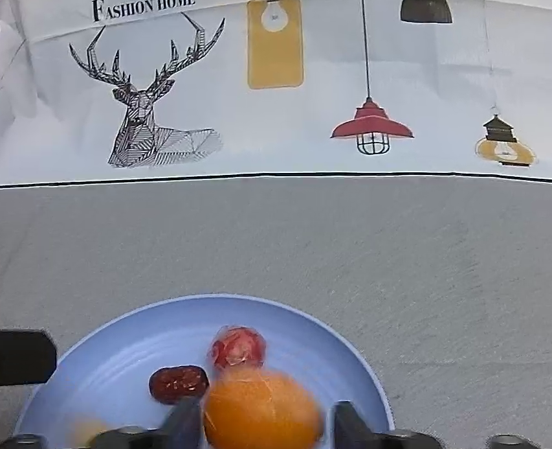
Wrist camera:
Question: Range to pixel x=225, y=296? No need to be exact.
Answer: From the viewpoint of this photo, pixel x=225, y=296 is 29 centimetres away.

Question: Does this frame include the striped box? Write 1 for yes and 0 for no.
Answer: 0

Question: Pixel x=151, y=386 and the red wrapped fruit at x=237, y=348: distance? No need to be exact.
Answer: Pixel x=151, y=386 and the red wrapped fruit at x=237, y=348 sit about 6 centimetres from each other.

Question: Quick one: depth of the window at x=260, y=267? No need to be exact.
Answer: No window in view, so I can't say.

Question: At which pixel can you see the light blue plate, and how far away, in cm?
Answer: x=336, y=342, 26 centimetres

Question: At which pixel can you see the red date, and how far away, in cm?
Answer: x=176, y=383, 25 centimetres

